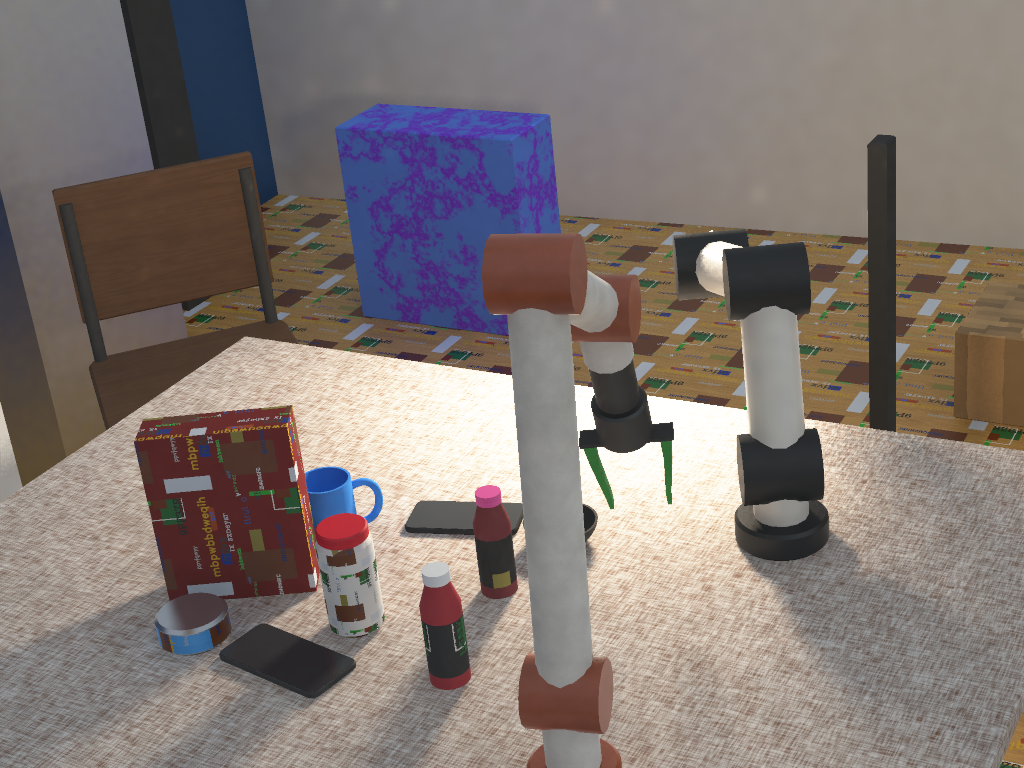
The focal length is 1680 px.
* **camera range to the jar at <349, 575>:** 1.9 metres.
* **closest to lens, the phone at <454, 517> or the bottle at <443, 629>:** The bottle.
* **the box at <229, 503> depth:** 2.0 metres.
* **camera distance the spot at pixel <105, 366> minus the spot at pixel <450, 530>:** 1.5 metres.
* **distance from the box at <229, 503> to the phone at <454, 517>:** 0.3 metres.
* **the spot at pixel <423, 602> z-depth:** 1.8 metres.
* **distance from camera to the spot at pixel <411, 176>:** 4.6 metres.
